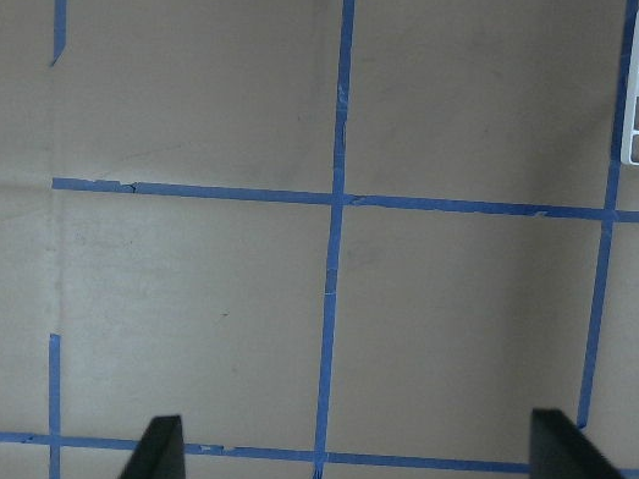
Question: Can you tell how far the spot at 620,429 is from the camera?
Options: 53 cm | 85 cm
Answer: 53 cm

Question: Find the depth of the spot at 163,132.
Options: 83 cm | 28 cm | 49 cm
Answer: 49 cm

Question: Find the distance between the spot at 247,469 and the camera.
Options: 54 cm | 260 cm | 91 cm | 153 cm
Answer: 54 cm

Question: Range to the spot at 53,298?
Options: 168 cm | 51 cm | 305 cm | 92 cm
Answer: 51 cm

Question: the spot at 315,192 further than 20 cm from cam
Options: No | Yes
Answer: Yes

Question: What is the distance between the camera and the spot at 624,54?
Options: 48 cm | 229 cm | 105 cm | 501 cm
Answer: 48 cm

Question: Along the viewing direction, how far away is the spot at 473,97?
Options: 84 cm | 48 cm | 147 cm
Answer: 48 cm

